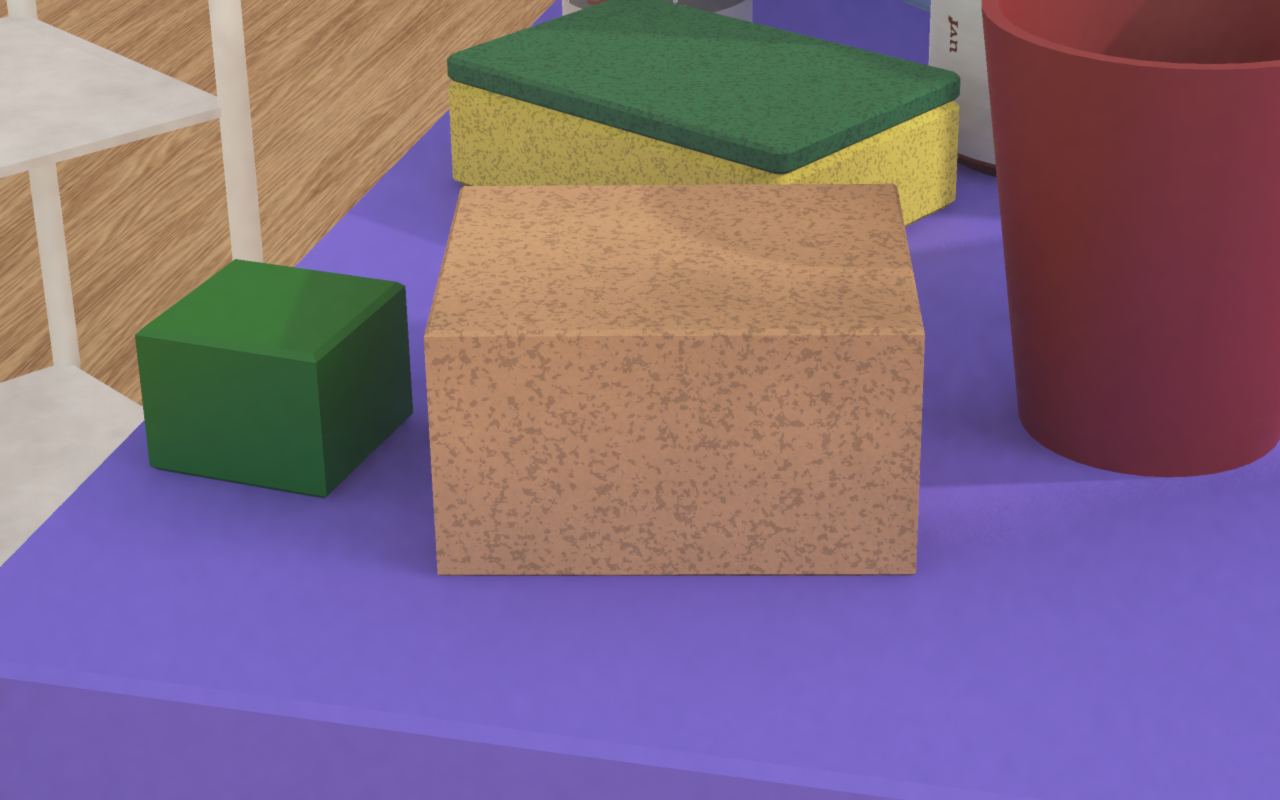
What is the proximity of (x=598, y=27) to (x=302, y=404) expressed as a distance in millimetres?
190

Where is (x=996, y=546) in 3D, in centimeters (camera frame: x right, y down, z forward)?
(6.3, 2.6, 44.7)

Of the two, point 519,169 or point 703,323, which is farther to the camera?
point 519,169

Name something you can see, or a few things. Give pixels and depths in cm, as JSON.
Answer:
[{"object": "box", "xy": [676, 382], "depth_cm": 42.2}]

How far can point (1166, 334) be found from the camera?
0.45m

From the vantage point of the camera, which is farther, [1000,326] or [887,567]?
[1000,326]

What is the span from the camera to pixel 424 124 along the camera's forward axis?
243.6 cm

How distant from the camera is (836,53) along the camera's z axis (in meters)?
0.59

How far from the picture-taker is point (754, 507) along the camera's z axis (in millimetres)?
432

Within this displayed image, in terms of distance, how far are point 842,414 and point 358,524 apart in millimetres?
94

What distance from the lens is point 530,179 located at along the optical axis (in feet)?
1.94

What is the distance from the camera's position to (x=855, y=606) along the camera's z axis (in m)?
0.43

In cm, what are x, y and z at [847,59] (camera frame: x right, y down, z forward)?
(4.9, -8.0, 59.1)

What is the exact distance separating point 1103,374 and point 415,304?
160 mm

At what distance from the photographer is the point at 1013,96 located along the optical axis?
1.475 feet

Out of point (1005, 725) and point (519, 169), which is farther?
point (519, 169)

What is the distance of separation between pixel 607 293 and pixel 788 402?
37 mm

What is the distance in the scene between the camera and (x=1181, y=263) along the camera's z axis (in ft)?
1.46
